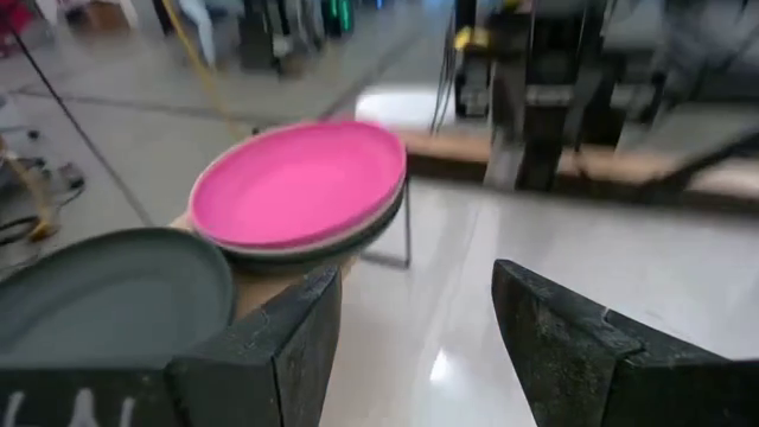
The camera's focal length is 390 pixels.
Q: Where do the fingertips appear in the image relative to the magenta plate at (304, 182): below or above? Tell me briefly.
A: In the image, the fingertips are below the magenta plate at (304, 182).
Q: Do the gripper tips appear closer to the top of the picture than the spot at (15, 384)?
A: Yes.
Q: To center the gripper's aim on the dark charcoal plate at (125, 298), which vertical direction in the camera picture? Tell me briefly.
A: Down in the wrist-cam view.
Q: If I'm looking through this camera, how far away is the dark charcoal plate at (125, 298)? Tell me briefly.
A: 28.7 cm or so.
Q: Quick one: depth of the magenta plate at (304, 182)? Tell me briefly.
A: Roughly 38.0 cm from the viewpoint.
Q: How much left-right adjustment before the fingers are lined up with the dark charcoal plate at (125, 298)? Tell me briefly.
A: I'd say 20.5 cm to the left.
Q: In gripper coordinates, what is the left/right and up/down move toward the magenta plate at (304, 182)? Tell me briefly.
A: You'd move 8.9 cm to the left and 4.2 cm down.
